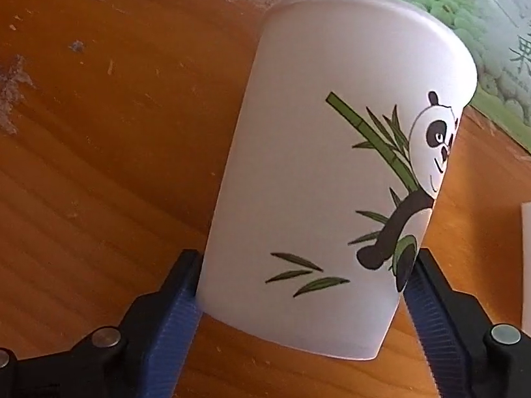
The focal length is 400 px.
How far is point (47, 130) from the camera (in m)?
0.130
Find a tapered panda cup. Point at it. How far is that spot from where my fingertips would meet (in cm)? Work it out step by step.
Where the fingertips would meet: pixel (301, 259), depth ≈ 13.1 cm
Tapered panda cup: pixel (334, 175), depth ≈ 8.7 cm
Forward = object depth - fingertip depth = 8.7 - 13.1 = -4.4 cm
Right of the fingertips ≈ 0.7 cm
Down from the fingertips ≈ -3.0 cm
Distance = sqrt(forward^2 + right^2 + down^2) = sqrt((-4.4)^2 + 0.7^2 + (-3.0)^2) = 5.4 cm
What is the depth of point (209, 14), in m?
0.155
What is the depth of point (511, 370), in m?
0.061
